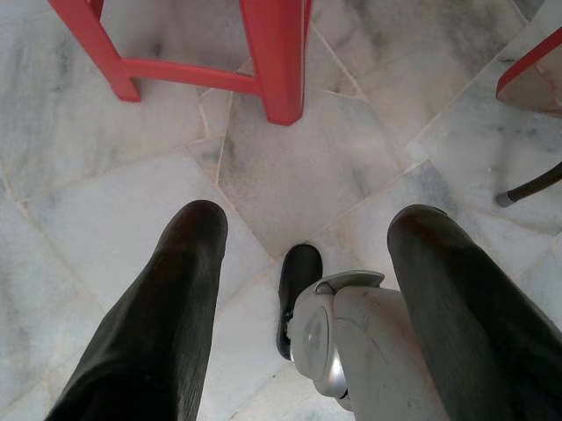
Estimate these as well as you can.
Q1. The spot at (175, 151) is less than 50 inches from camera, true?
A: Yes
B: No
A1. A

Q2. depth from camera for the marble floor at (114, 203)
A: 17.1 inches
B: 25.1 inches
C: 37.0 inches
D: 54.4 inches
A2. B

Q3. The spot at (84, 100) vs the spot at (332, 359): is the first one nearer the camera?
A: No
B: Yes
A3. A

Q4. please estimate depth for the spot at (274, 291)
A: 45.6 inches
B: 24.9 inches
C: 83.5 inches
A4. B

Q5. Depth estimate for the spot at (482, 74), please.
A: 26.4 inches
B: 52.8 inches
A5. A

